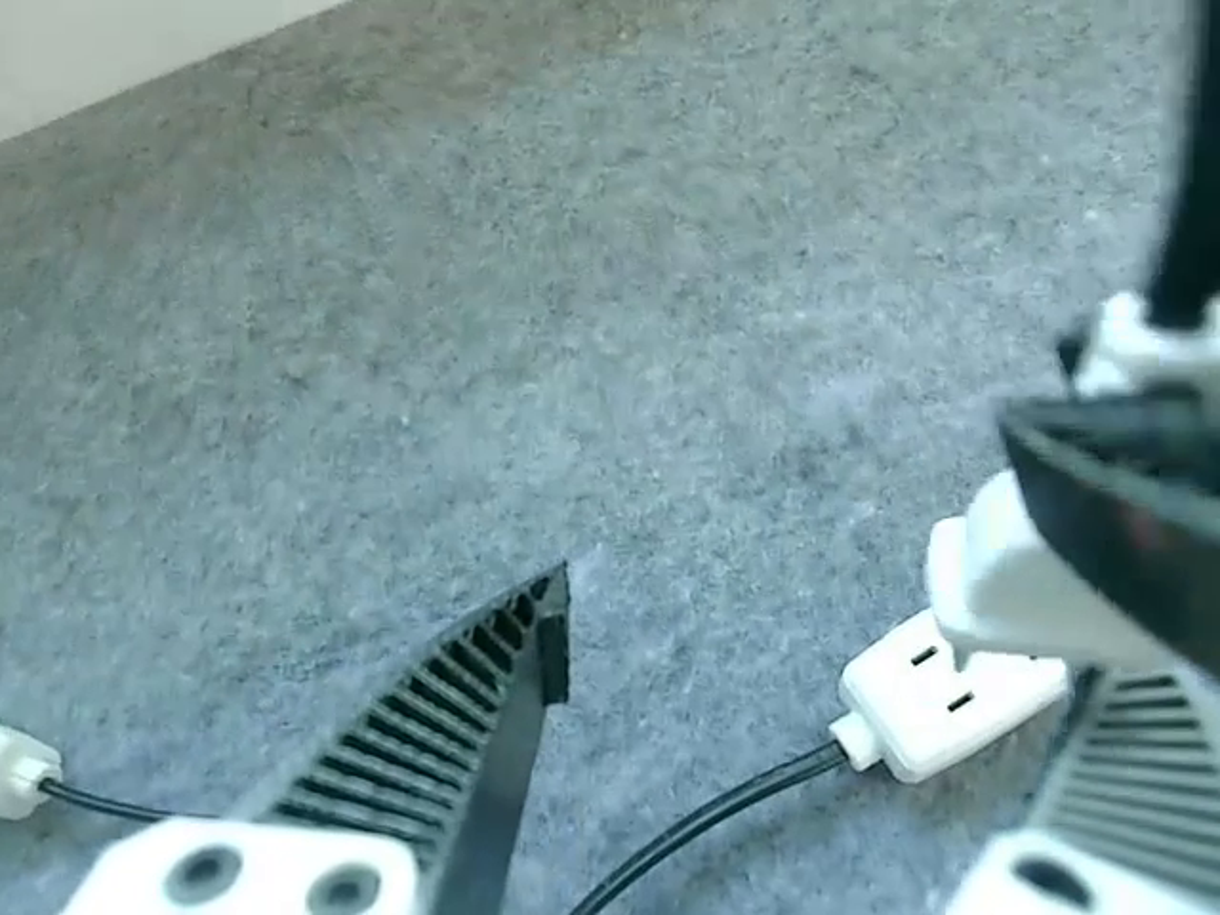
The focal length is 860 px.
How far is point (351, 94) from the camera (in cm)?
35.0
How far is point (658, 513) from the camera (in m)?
0.24
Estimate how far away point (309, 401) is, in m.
0.28
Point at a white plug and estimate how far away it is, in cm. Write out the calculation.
Position in the image: (27, 761)
Edge pixels: (31, 738), (31, 813)
Size in pixels = 813 - 738 = 75 px
Real size ≈ 1.9 cm
Distance = focal length * real size / size in pixels = 860 * 1.9 / 75 = 21.8 cm
